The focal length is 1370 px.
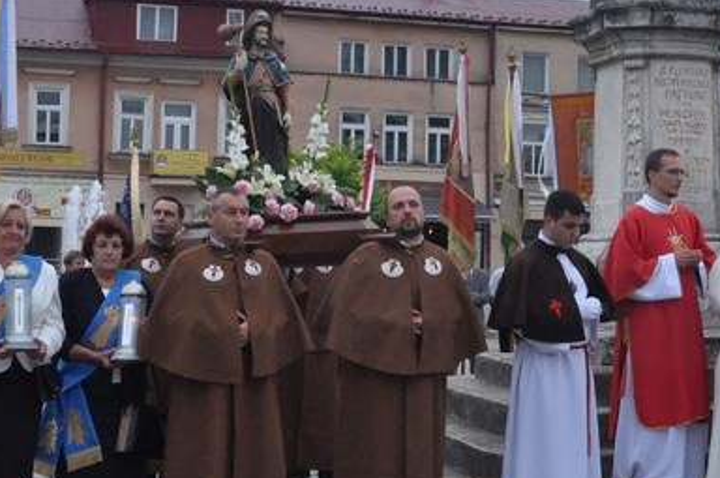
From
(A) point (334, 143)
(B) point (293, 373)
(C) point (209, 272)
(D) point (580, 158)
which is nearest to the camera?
(C) point (209, 272)

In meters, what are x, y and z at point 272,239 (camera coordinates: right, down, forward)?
(-0.58, 0.00, 9.16)

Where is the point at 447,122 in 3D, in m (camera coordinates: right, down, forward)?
(2.81, -3.76, 44.10)

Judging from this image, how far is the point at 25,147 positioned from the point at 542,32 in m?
16.7

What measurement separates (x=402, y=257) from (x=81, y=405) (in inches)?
70.8

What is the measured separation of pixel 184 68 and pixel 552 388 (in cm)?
3552

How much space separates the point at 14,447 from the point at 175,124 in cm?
3594

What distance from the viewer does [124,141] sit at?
41.7m

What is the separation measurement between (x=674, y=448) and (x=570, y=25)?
4452 mm

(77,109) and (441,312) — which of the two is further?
(77,109)

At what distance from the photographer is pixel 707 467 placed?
7.60 meters

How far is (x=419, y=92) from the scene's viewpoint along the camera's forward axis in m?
43.4

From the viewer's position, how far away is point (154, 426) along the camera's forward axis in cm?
713

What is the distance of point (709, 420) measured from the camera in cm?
783

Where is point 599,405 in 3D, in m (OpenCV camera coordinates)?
(1.50, 1.05, 8.63)

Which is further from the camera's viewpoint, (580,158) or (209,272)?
(580,158)

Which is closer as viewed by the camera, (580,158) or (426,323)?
(426,323)

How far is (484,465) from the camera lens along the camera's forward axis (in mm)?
8404

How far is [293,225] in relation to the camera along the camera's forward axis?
30.5 feet

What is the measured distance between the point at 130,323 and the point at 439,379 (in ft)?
5.27

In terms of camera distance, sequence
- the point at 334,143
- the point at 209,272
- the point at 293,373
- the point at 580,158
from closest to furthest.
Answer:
1. the point at 209,272
2. the point at 293,373
3. the point at 580,158
4. the point at 334,143

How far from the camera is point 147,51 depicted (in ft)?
135

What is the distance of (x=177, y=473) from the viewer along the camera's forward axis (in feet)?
21.8
